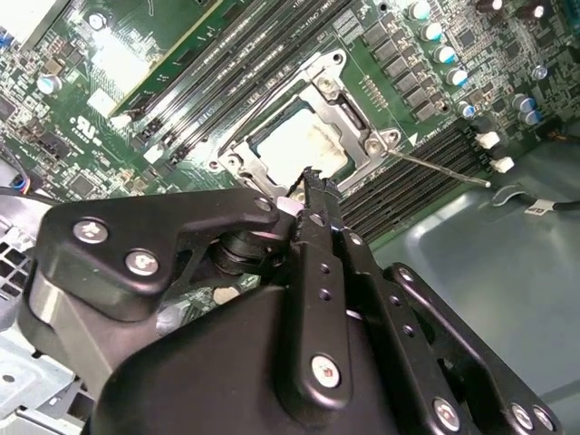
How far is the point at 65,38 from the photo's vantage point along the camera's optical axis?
0.184 meters

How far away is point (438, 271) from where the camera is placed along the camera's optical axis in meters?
0.210

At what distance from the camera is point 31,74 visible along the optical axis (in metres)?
0.193

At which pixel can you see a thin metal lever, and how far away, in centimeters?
(439, 169), 22.0 centimeters

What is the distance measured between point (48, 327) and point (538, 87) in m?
0.248

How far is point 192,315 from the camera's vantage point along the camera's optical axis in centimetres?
29.8

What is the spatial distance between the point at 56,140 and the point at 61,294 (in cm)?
18.4

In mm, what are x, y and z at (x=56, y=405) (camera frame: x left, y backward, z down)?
(144, -221, 118)

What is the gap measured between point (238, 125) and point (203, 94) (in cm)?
2.5

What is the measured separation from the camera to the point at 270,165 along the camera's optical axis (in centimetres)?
21.4

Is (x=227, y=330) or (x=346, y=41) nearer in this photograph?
(x=227, y=330)

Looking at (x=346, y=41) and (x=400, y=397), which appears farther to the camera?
(x=346, y=41)

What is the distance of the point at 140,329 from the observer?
0.223 ft

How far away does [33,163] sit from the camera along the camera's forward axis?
218mm

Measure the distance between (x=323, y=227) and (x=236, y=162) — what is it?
0.105 metres

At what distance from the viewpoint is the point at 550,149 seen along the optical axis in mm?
211

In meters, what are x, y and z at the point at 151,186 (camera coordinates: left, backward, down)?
(0.087, -0.228, -0.019)

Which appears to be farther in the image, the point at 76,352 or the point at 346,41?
the point at 346,41
